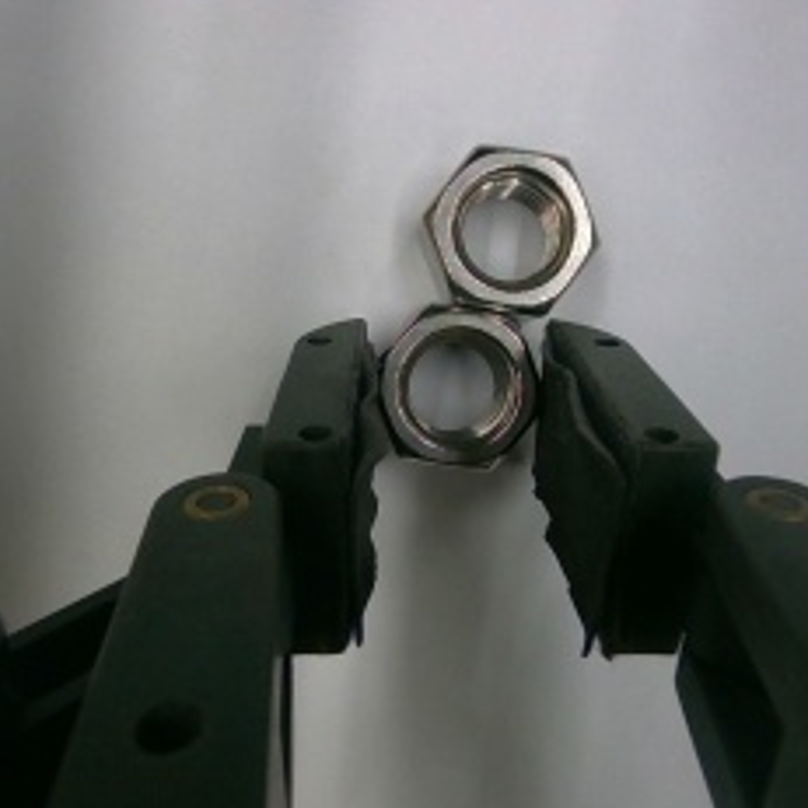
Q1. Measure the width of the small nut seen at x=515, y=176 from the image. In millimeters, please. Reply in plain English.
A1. The small nut seen at x=515, y=176 is approximately 23 mm in width.

